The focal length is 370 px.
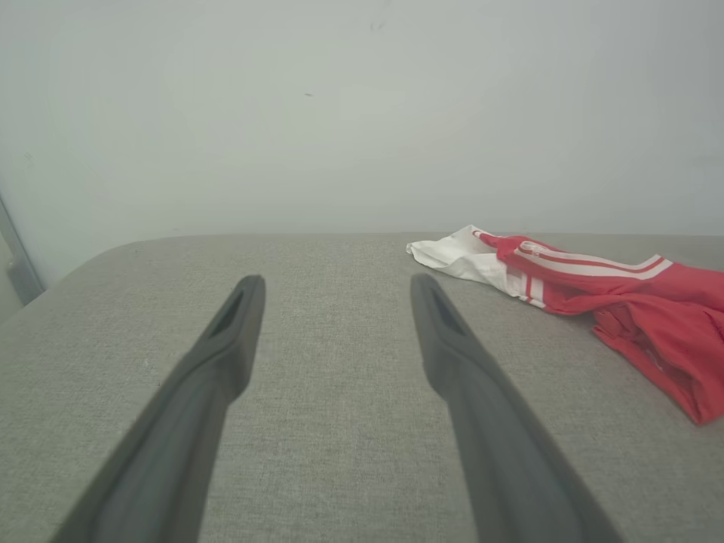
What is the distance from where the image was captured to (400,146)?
601 mm

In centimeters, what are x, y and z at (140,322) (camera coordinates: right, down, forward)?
(-20.2, 4.6, 32.9)

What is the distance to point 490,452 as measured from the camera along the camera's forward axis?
63 mm

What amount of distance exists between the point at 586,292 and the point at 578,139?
0.401 m

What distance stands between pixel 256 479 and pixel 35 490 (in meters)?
0.130

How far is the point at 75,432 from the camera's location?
234 millimetres

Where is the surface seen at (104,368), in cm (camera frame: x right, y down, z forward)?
(-20.2, 7.6, 28.1)

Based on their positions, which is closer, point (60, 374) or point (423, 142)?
point (60, 374)

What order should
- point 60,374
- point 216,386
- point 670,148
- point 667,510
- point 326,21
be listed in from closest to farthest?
point 216,386, point 667,510, point 60,374, point 326,21, point 670,148

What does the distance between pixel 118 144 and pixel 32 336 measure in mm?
419

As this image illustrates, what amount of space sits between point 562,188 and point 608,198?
8.5 centimetres

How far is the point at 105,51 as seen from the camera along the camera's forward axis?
0.536m

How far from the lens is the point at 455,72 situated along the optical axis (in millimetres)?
542

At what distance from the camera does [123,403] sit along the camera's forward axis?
9.96 inches

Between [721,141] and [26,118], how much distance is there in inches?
45.56

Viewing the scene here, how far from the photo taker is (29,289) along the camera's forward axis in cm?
74.7

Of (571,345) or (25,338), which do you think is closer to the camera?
(571,345)

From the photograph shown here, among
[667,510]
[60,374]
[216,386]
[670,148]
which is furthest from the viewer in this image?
[670,148]

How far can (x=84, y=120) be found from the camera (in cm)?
59.0

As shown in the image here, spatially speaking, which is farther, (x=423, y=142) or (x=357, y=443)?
(x=423, y=142)

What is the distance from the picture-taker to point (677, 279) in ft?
0.888

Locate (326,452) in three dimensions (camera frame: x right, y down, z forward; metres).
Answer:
(-0.022, 0.108, 0.222)

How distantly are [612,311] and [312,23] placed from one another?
0.522m
